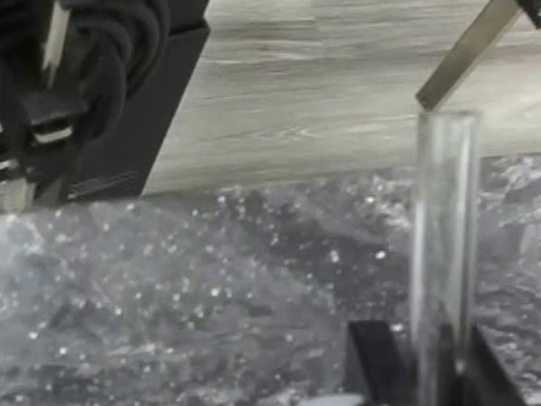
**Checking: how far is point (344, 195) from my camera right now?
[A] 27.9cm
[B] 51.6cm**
A

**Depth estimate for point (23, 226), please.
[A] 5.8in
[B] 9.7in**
B

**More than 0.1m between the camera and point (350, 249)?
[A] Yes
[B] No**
A

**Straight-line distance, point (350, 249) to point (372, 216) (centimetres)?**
1.4cm

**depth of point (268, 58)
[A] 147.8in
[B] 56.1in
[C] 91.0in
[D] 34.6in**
B

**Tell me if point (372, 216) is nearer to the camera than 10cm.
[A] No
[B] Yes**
A

